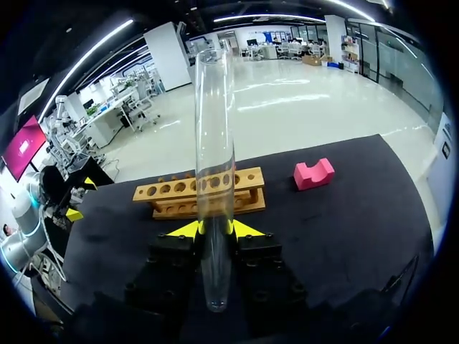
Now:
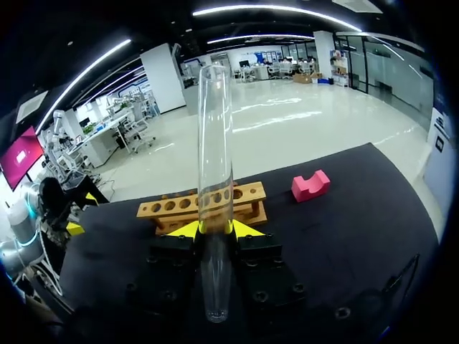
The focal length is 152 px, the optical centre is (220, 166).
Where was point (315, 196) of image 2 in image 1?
[317, 186]
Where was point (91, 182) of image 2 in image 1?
[95, 163]
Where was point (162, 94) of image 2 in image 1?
[167, 73]
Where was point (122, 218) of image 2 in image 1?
[121, 201]
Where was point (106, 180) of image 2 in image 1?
[111, 160]
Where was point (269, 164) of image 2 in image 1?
[274, 144]
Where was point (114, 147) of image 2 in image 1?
[118, 126]
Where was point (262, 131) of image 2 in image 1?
[268, 110]
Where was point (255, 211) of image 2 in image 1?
[254, 197]
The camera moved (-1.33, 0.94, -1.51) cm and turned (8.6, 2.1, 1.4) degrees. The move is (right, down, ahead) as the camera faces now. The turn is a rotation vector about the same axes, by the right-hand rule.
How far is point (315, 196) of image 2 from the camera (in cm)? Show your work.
Same point in image 1: (317, 186)
Lens distortion: too large to triangulate
Depth by eye ≈ 28.1 cm
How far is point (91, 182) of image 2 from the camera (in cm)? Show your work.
Same point in image 1: (95, 163)
Lens distortion: too large to triangulate
Depth by eye ≈ 138.8 cm
